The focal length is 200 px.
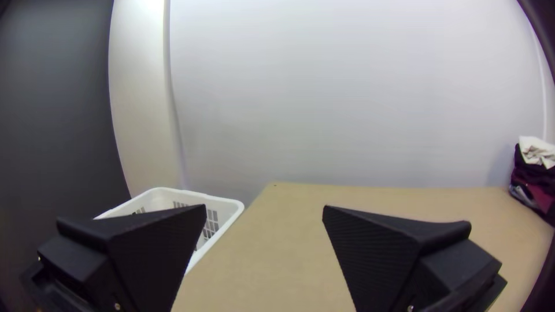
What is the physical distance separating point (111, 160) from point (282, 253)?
44.04 inches

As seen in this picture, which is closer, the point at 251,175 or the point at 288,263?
the point at 288,263

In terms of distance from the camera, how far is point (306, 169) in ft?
2.123

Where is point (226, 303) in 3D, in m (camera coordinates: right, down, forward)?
(-0.053, 0.206, 0.230)

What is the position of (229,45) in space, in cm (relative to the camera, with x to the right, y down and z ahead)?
(-11.7, -38.8, 59.4)

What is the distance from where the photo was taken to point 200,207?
97 mm

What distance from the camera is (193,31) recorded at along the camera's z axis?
615mm

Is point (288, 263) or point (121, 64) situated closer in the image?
point (288, 263)

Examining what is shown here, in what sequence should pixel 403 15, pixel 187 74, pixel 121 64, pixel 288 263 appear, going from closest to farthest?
1. pixel 288 263
2. pixel 403 15
3. pixel 187 74
4. pixel 121 64

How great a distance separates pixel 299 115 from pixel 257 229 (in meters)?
0.367

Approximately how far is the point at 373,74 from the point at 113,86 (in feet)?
3.997

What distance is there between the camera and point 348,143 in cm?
57.4

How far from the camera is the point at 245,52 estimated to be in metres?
0.586

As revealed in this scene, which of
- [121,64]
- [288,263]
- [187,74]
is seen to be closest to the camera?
[288,263]

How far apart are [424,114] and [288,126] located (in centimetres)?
45.0

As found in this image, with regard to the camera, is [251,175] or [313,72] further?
[251,175]

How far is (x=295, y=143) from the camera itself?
63.5 cm

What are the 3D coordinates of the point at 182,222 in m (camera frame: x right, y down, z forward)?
(-0.035, 0.027, 0.079)

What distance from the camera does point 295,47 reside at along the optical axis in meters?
0.532

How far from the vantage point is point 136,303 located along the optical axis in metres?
0.043

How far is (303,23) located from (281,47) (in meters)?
0.105

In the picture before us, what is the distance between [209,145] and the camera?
2.470ft

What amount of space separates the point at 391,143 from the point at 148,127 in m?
0.976
